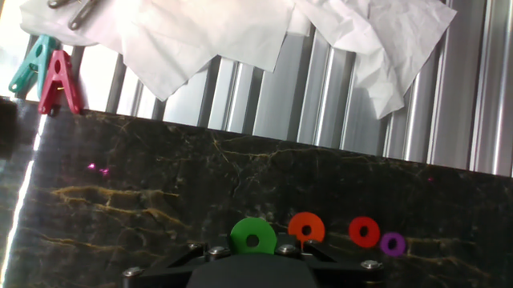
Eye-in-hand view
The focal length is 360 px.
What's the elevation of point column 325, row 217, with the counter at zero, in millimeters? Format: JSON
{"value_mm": 0}

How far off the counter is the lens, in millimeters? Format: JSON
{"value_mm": 315}

